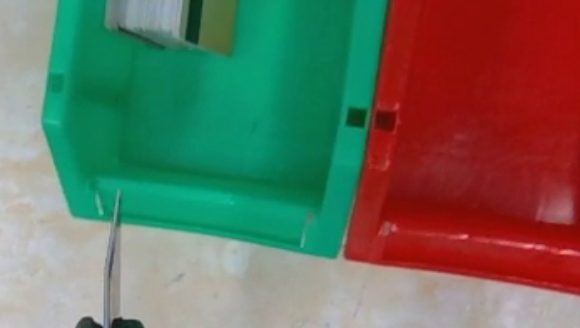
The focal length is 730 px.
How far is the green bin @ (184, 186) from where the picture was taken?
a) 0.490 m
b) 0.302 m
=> b)
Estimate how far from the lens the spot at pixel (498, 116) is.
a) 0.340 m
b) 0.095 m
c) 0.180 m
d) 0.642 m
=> a)
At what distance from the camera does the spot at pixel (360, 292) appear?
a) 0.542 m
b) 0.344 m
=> b)
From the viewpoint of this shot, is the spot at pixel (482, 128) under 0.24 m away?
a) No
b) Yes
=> a)
